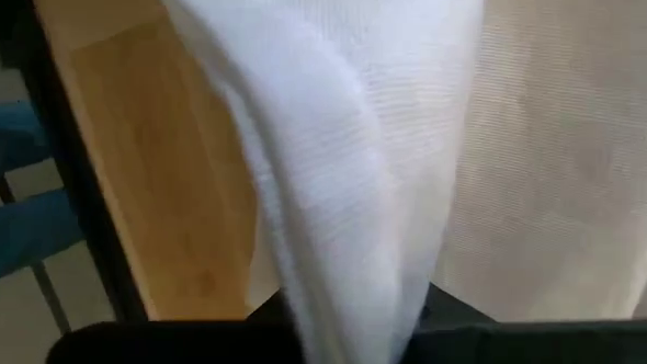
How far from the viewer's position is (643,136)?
0.086m

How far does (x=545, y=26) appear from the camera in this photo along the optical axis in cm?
8.6

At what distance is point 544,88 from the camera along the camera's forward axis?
90 millimetres

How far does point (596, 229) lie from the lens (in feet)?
0.316

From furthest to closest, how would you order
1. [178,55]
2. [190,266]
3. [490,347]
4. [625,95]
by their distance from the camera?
1. [190,266]
2. [178,55]
3. [625,95]
4. [490,347]

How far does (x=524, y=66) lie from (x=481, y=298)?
6.7 centimetres

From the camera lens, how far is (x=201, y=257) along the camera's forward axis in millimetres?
133

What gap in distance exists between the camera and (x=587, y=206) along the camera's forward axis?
96 mm

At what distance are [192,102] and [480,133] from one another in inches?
3.51

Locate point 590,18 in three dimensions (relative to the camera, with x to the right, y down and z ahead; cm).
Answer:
(6.1, -3.8, 8.3)

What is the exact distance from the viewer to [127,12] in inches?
4.50

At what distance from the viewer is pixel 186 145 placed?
4.79 inches

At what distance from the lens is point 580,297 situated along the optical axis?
0.103 m

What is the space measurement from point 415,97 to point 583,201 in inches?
2.18

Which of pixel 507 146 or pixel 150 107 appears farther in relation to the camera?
pixel 150 107

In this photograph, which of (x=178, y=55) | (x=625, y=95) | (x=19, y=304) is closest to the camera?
(x=625, y=95)

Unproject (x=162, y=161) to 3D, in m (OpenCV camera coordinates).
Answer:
(-0.058, -0.007, 0.126)

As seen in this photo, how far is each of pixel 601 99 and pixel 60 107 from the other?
0.173m

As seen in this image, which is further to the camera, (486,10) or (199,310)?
(199,310)

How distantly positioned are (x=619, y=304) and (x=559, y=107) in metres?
0.058

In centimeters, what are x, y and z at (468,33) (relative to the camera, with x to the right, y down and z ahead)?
(3.6, -3.7, 9.0)

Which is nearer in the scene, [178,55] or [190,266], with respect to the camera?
[178,55]

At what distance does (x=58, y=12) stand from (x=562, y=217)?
0.173 m
